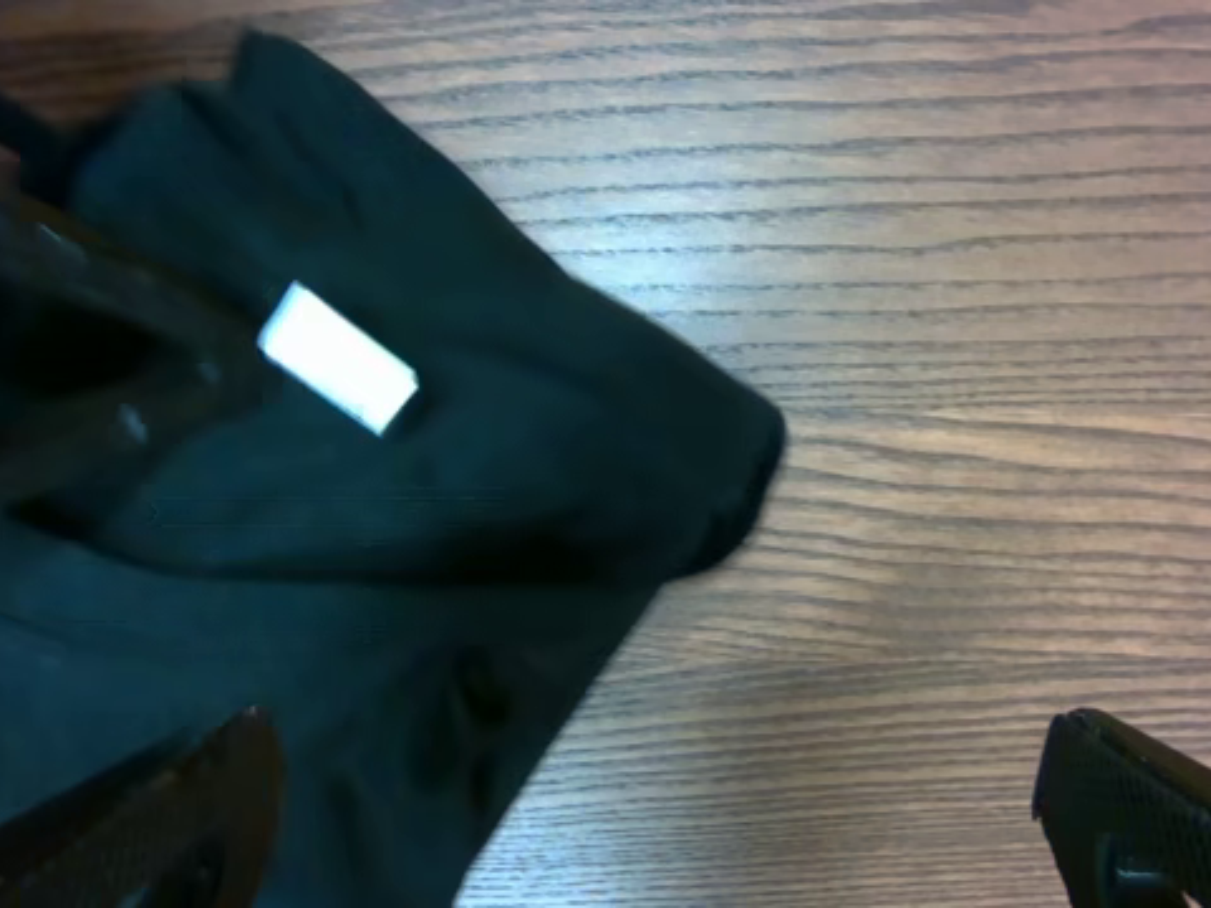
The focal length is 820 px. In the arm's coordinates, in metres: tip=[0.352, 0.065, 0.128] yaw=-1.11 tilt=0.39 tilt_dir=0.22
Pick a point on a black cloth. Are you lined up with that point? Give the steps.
Black cloth: at (389, 583)
Where the gripper would land: (614, 550)
Error right in the image ≈ -0.062 m
Error up in the image ≈ -0.010 m
Image right, in the arm's axes = (cos(yaw), sin(yaw)) = (cos(-1.11), sin(-1.11)) = (0.445, -0.896)
Image up, in the arm's axes = (-sin(yaw), cos(yaw)) = (0.896, 0.445)
Move = error right × image right + error up × image up = -0.062 × (0.445, -0.896) + (-0.010) × (0.896, 0.445) = (-0.037, 0.051) m
New position = tip + move = (0.352, 0.065) + (-0.037, 0.051) = (0.315, 0.116) m
Distance to move = √((-0.037)² + 0.051²) = 0.063 m
Lined up (within 0.02 m)? 0.063 ≥ 0.02, so no
